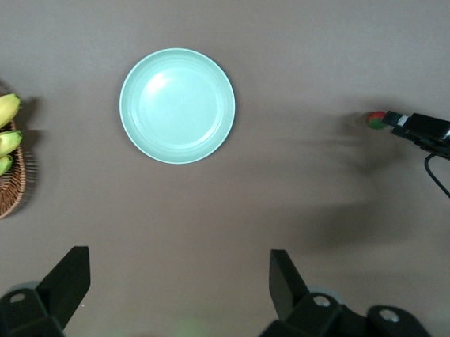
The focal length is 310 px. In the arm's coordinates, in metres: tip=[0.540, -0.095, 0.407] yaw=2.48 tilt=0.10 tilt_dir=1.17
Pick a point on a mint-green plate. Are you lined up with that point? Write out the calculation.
Mint-green plate: at (176, 99)
Going straight down, the gripper lands at: (187, 144)
Offset right in the image ≈ -0.017 m
Offset up in the image ≈ 0.081 m
Image right, in the arm's axes = (cos(yaw), sin(yaw)) = (cos(2.48), sin(2.48)) = (-0.789, 0.614)
Image up, in the arm's axes = (-sin(yaw), cos(yaw)) = (-0.614, -0.789)
Move = offset right · image right + offset up · image up = -0.017 · (-0.789, 0.614) + 0.081 · (-0.614, -0.789) = (-0.036, -0.074) m
New position = tip + move = (0.540, -0.095) + (-0.036, -0.074) = (0.504, -0.169) m
Length of the move = √((-0.036)² + (-0.074)²) = 0.082 m
Lined up (within 0.02 m)? 0.082 ≥ 0.02, so no
